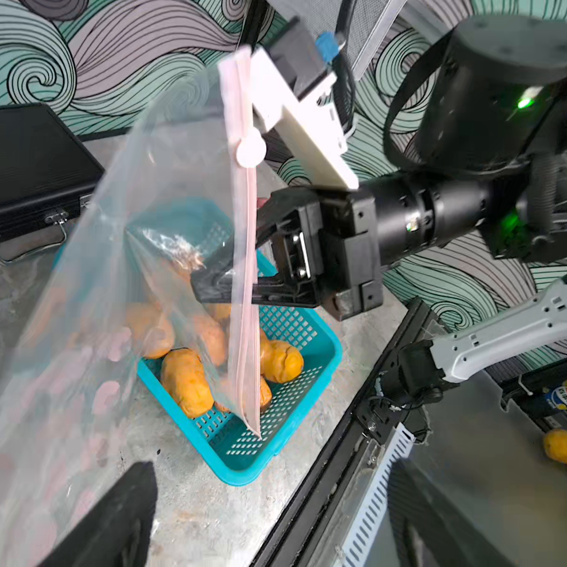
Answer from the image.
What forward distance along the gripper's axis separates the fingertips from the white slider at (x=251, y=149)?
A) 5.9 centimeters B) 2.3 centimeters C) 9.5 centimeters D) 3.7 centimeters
C)
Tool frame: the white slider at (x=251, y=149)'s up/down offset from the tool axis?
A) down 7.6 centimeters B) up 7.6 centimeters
B)
